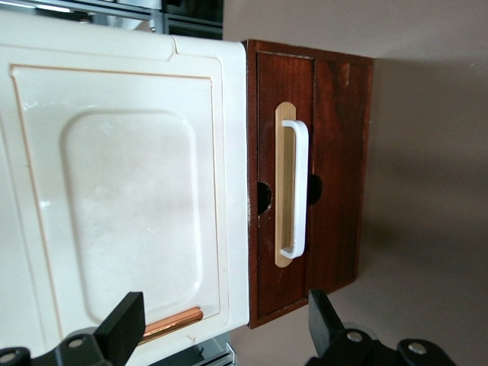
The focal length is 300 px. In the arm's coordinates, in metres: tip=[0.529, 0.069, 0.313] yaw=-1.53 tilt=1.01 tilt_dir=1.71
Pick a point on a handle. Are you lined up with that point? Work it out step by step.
Handle: at (296, 191)
Where the gripper would land, going straight down: (468, 195)
Error right in the image ≈ -0.115 m
Error up in the image ≈ 0.004 m
Image right, in the arm's axes = (cos(yaw), sin(yaw)) = (cos(-1.53), sin(-1.53)) = (0.041, -0.999)
Image up, in the arm's axes = (-sin(yaw), cos(yaw)) = (0.999, 0.041)
Move = error right × image right + error up × image up = -0.115 × (0.041, -0.999) + 0.004 × (0.999, 0.041) = (-0.001, 0.115) m
Target = tip + move = (0.529, 0.069) + (-0.001, 0.115) = (0.528, 0.184) m
Distance to move = √((-0.001)² + 0.115²) = 0.115 m
Lined up (within 0.02 m)? 0.115 ≥ 0.02, so no
